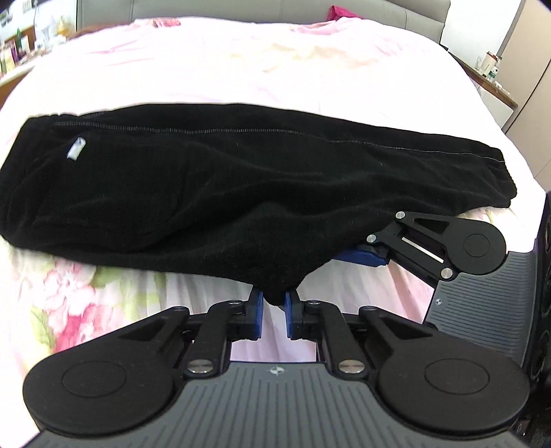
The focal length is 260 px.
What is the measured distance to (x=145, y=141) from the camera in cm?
26.3

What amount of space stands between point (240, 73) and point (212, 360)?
50.8 centimetres

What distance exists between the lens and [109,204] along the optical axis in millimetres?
211

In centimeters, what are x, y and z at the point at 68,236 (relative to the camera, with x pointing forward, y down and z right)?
(19.1, 0.8, -20.5)

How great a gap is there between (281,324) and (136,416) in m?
0.178

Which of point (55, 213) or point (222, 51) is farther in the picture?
point (222, 51)

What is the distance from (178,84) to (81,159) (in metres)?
0.261

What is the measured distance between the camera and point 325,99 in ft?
1.460

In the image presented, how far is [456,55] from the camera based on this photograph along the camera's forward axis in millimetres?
1095

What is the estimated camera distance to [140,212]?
0.721 ft

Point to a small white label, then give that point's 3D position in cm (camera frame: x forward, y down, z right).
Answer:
(75,149), at (21.2, -8.9, -22.5)

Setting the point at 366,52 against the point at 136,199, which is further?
the point at 366,52

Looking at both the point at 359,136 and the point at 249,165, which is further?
the point at 359,136

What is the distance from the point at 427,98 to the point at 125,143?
74.6 cm

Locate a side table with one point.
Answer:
(489, 87)

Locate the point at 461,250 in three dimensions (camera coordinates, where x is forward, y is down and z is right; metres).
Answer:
(0.133, 0.014, 0.123)

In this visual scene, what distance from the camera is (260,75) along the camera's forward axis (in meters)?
0.422

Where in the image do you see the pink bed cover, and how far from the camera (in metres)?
(275,65), 0.455 metres

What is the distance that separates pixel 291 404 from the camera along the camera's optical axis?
4.7 centimetres

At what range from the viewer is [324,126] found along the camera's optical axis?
14.30 inches
